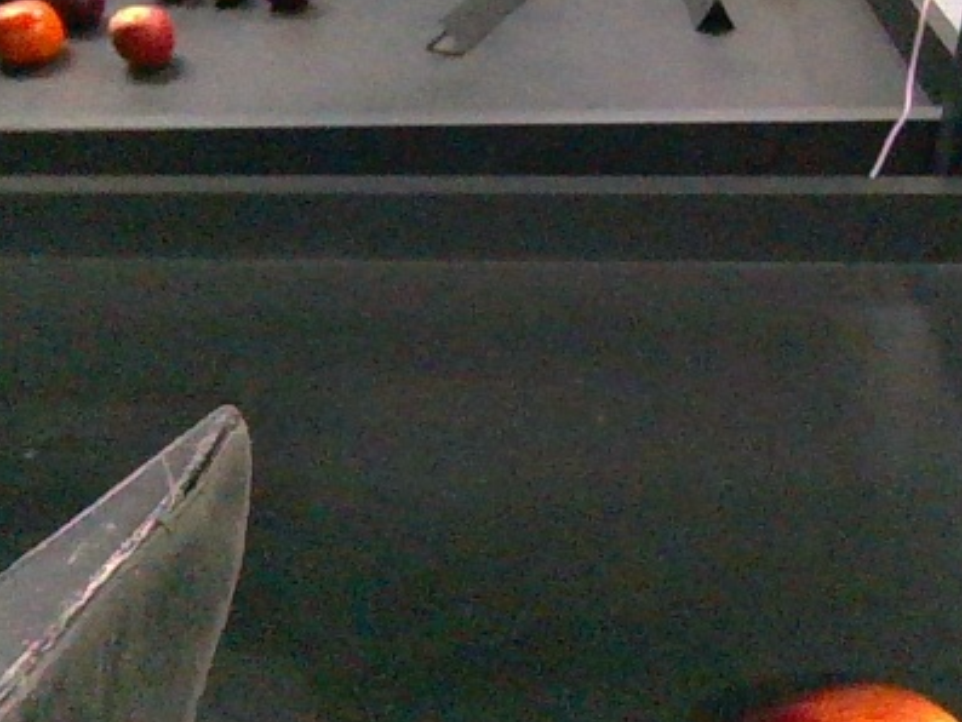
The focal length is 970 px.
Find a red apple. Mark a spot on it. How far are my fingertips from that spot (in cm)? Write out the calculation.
Where the fingertips would meet: pixel (641, 451), depth ≈ 10.0 cm
Red apple: pixel (141, 30), depth ≈ 105.3 cm
Forward = object depth − fingertip depth = 105.3 − 10.0 = 95.3 cm
Right of the fingertips ≈ -47.2 cm
Down from the fingertips ≈ -24.7 cm
Total distance = √(forward² + right² + down²) = √(95.3² + (-47.2)² + (-24.7)²) = 109.2 cm
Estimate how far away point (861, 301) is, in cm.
72.8
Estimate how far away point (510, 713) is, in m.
0.47
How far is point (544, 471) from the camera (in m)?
0.60
